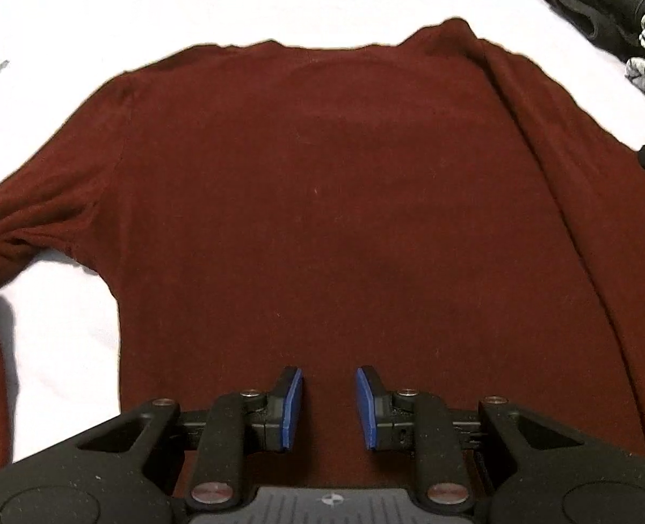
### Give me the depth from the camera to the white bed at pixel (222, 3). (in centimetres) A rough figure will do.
It's 40 centimetres away.

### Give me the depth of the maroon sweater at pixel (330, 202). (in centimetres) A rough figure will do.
It's 21 centimetres away.

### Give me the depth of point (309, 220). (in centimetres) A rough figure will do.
It's 20 centimetres away.

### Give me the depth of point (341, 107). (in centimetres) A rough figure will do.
It's 26 centimetres away.

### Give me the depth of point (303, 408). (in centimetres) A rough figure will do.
It's 15 centimetres away.

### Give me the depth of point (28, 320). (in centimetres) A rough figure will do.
It's 18 centimetres away.

